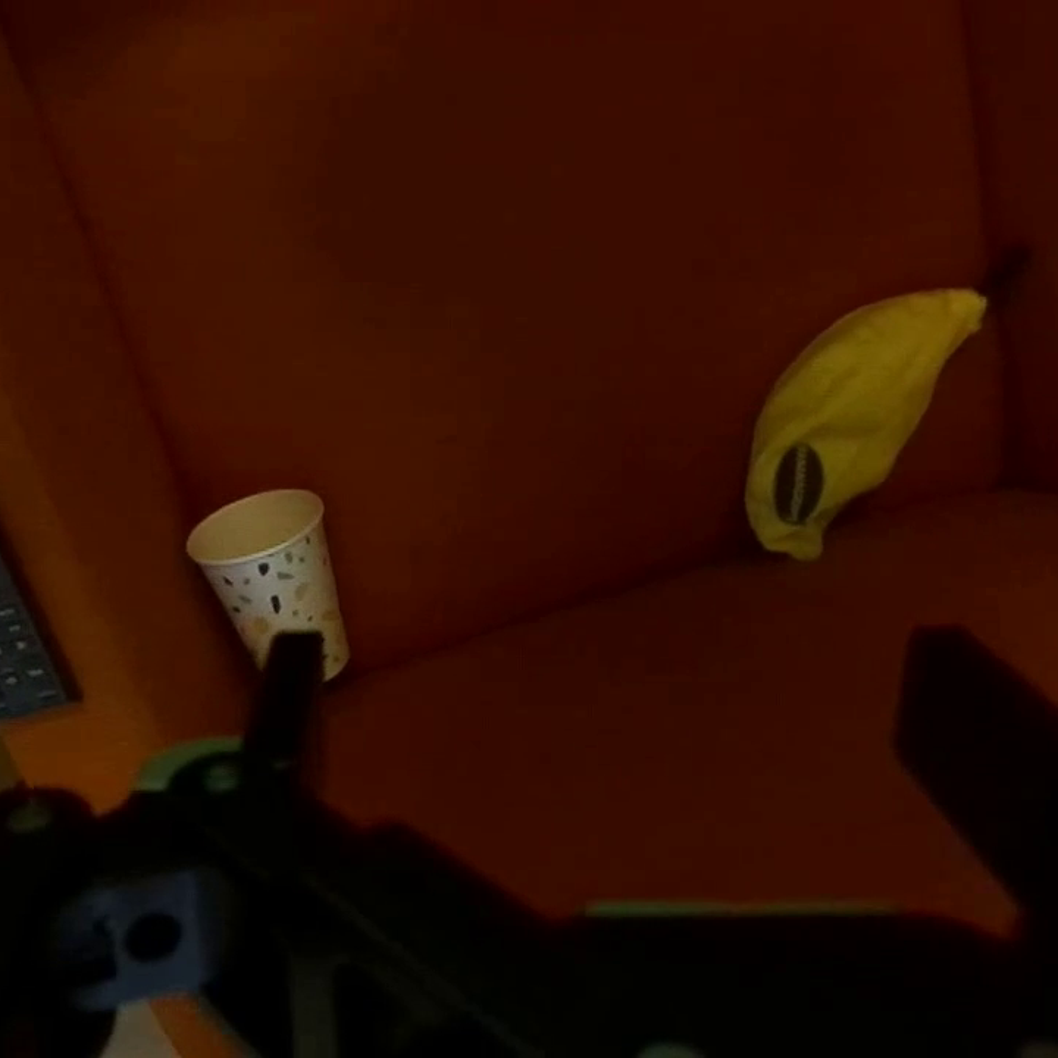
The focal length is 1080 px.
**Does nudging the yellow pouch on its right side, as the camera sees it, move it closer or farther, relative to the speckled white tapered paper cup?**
Closer.

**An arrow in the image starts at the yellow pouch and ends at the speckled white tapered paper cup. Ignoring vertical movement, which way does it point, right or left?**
Left.

